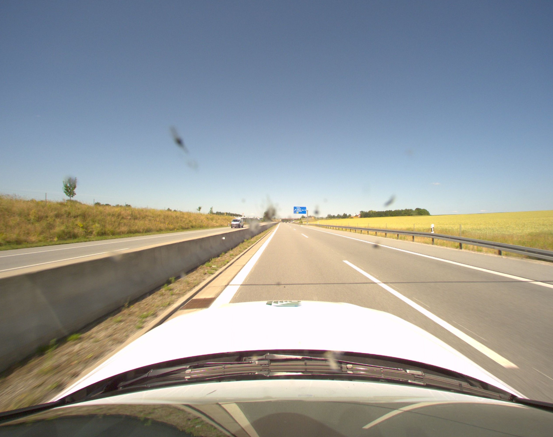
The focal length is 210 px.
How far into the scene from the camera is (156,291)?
4.57 m

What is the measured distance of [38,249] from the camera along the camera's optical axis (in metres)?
11.9

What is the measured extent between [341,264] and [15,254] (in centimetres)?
1466

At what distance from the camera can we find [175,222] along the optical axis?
1556 inches

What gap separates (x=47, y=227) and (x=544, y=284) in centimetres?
2854

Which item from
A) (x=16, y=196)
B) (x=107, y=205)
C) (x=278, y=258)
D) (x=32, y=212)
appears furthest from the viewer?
(x=107, y=205)

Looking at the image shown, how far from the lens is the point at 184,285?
4.99 m

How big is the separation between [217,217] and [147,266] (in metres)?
68.9

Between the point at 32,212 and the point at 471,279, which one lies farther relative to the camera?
the point at 32,212

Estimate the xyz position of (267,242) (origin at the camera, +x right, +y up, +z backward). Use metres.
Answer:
(-0.65, -1.73, -15.42)

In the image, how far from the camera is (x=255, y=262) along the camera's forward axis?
26.5 feet

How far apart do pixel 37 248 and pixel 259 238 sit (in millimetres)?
13671

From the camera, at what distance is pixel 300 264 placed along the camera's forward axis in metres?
7.54

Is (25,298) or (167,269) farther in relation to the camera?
(167,269)

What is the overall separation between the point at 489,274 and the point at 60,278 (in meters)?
9.25

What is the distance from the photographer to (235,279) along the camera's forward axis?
566 centimetres

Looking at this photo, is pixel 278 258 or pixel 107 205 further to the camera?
pixel 107 205

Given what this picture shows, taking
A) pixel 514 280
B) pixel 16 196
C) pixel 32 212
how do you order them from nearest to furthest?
pixel 514 280, pixel 32 212, pixel 16 196

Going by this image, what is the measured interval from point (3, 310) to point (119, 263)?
5.30 ft

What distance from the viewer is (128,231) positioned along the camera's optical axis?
1025 inches

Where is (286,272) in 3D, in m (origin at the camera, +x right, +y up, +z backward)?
(0.29, -1.59, -6.28)

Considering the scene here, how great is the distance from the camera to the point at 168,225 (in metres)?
36.3

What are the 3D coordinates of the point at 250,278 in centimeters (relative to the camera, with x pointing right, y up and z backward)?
(-72, -164, -591)
